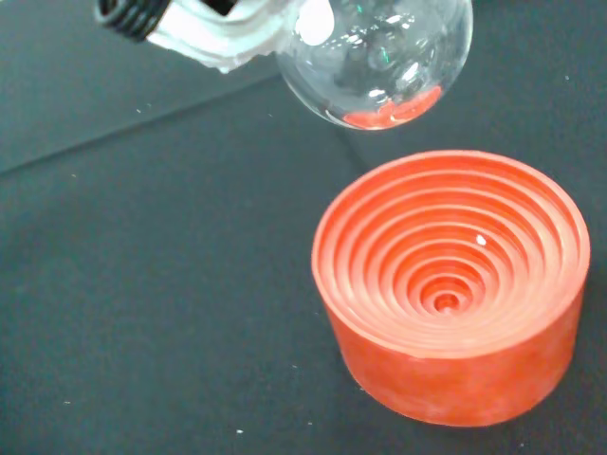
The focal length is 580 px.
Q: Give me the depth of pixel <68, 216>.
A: 0.348m
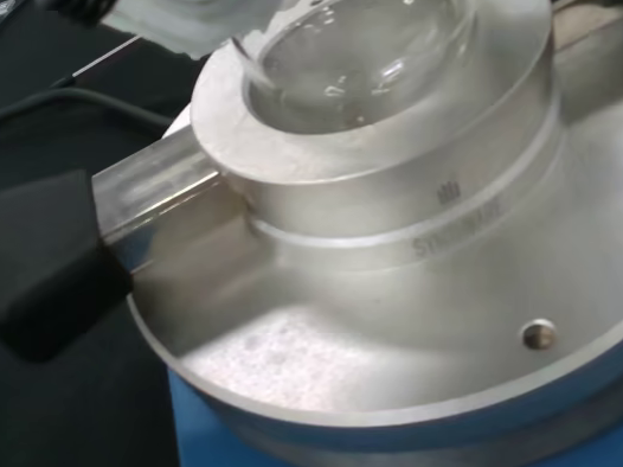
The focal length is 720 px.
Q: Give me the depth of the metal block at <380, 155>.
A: 0.132m
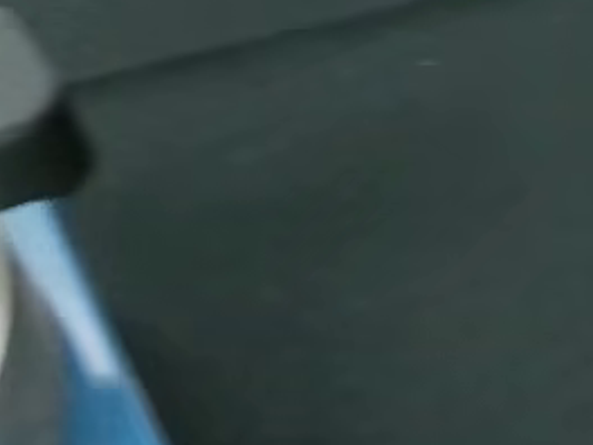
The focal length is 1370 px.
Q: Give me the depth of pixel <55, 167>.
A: 0.235m
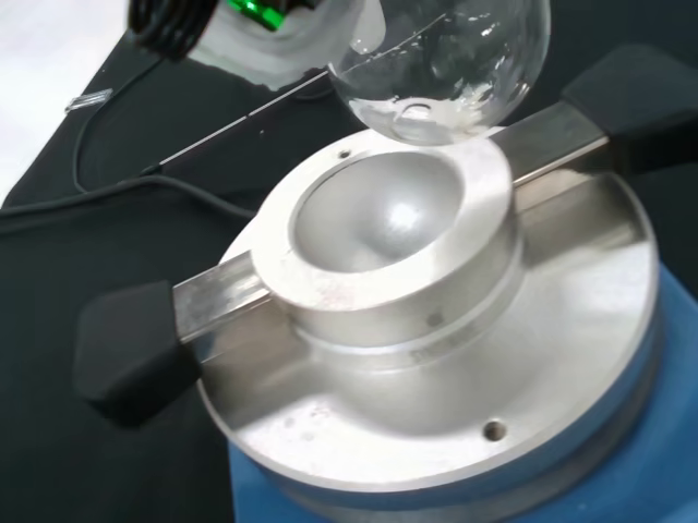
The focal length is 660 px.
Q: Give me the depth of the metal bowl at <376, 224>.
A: 0.201m
